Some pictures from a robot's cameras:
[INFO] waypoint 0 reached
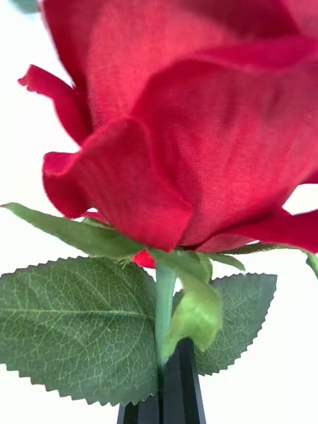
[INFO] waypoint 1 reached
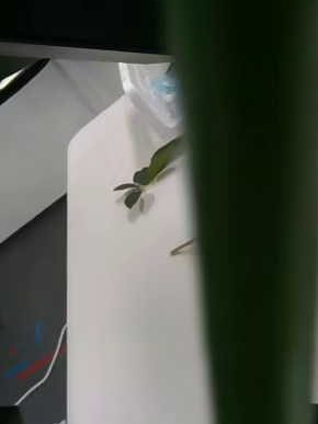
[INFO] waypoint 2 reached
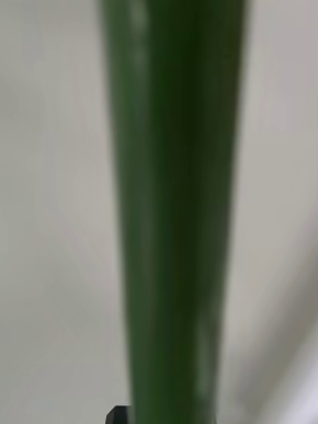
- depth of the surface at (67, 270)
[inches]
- 11.2 inches
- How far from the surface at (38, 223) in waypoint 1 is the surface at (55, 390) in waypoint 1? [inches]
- 51.5 inches
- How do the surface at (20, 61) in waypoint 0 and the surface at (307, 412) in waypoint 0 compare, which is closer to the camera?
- the surface at (20, 61) in waypoint 0
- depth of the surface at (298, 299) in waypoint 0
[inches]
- 12.0 inches
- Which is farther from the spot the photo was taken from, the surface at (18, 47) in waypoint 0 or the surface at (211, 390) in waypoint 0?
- the surface at (211, 390) in waypoint 0
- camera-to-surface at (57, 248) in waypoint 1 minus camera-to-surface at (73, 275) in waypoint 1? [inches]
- 69.1 inches
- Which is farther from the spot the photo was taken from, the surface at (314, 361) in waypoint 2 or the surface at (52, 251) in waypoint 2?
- the surface at (52, 251) in waypoint 2
